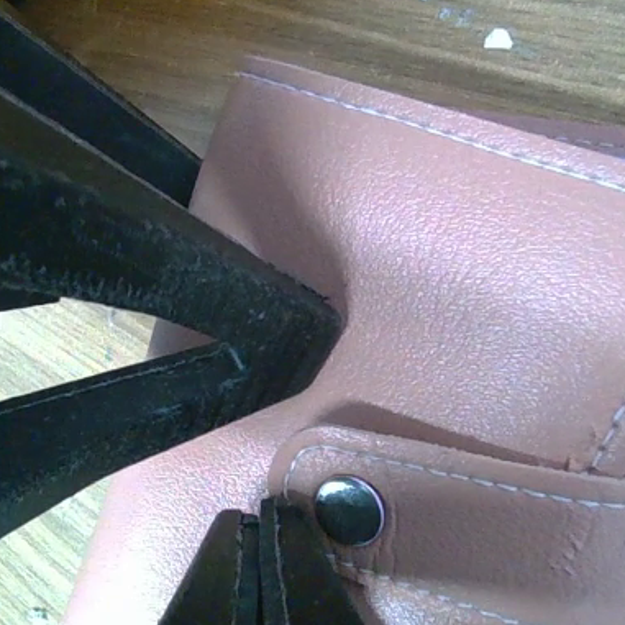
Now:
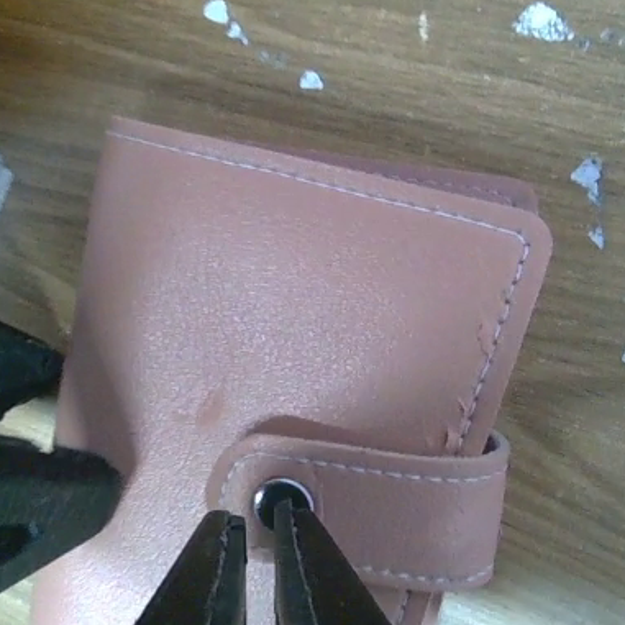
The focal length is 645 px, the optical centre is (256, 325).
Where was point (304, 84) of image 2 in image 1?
[489, 43]
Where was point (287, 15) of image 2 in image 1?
out of view
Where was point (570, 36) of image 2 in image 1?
out of view
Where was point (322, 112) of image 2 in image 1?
[508, 75]
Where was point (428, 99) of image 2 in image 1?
out of view
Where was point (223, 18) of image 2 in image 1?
out of view
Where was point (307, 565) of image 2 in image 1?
on the gripper
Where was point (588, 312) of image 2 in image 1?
out of view
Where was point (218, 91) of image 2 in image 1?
[387, 51]
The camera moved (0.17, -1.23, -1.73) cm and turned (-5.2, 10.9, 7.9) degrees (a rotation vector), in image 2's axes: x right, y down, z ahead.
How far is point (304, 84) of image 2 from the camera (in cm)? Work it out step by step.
Same point in image 1: (489, 43)
Lens distortion: small
With the camera's turn undone = (489, 43) rotated by (5.2, -10.9, -7.9) degrees = (321, -37)
Parallax in y = -37 - 84 = -121 px
Pixels from centre = -37 - 325 = -362 px
Depth = (focal length × move down - pixels from centre × move ahead) / parallax = (645 × (-1.23) - (-362) × (-1.73)) / (-121) = (-793.35 - 626.26) / (-121) = -1419.61 / (-121) = 11.7 cm
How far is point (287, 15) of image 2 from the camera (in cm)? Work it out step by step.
Same point in image 1: out of view, so can't triangulate
Estimated depth ≈ 11.6 cm
